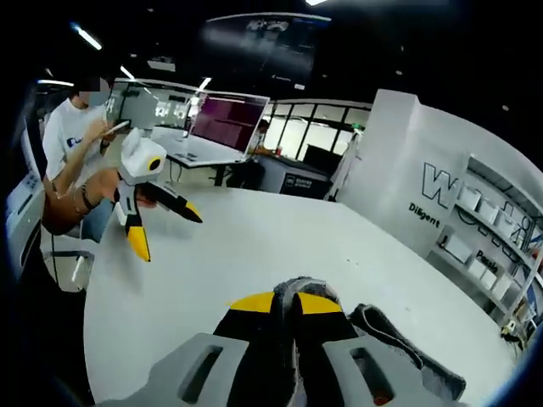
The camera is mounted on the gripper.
Operator: From where the camera stands, is the spot at pixel (375, 209) or the spot at pixel (225, 289) closer? Reply in plain English.
Robot: In the comparison between the spot at pixel (375, 209) and the spot at pixel (225, 289), the closer to the camera is the spot at pixel (225, 289).
Operator: in the picture how much farther away the spot at pixel (374, 131) is than the spot at pixel (174, 320)
Round it. Reply in plain English.
Robot: From the camera, the spot at pixel (374, 131) is more distant than the spot at pixel (174, 320) by 7 feet.
Operator: Say the depth of the spot at pixel (265, 103). Round it. Reply in plain English.
Robot: The camera is separated from the spot at pixel (265, 103) by 2 feet.
Operator: What's the depth of the spot at pixel (299, 176) in this frame? Round it. Reply in plain English.
Robot: From where the picture was taken, the spot at pixel (299, 176) is about 8 feet away.
Operator: How far is the spot at pixel (299, 176) from the spot at pixel (374, 131)? Round it. Reply in plain English.
Robot: The 3D distance between the spot at pixel (299, 176) and the spot at pixel (374, 131) comes to 5 feet.
Operator: The spot at pixel (333, 131) — depth? Round it. Reply in plain English.
Robot: The distance from the camera to the spot at pixel (333, 131) is 12 feet.
Operator: how far away is the spot at pixel (265, 103) from the spot at pixel (225, 289)
Round it. Reply in plain English.
Robot: The distance separating the spot at pixel (225, 289) and the spot at pixel (265, 103) is roughly 2 feet.
